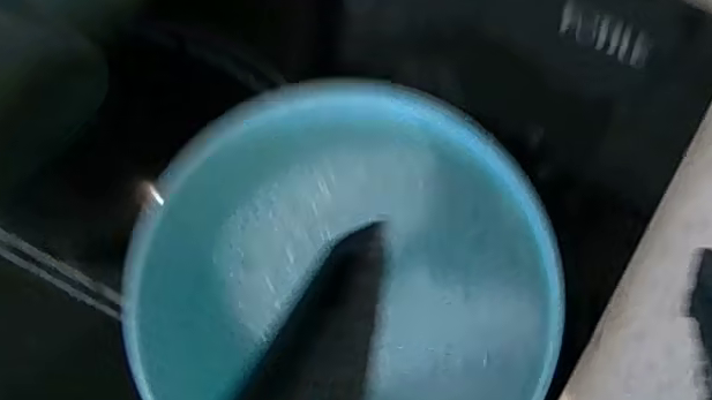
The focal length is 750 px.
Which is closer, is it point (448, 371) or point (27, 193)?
point (448, 371)

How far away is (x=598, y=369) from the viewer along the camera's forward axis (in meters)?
0.23

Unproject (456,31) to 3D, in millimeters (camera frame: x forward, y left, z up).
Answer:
(256, -34, 55)

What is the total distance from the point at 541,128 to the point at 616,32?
0.129ft

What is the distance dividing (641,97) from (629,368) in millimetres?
87

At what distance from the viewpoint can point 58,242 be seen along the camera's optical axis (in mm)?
274

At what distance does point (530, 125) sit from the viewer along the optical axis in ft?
0.81

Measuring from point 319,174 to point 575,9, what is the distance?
10.0 centimetres

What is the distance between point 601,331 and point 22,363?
0.20 m

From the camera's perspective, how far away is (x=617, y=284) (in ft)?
0.76

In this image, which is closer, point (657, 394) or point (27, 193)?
point (657, 394)

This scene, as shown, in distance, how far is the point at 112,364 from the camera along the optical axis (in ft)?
0.86

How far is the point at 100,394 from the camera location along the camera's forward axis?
0.862ft

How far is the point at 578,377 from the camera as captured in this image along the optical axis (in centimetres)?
23.1

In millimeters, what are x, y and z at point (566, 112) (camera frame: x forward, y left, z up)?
(244, -69, 29)

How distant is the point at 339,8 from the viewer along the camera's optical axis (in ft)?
0.87

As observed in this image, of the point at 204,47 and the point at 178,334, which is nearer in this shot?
the point at 178,334
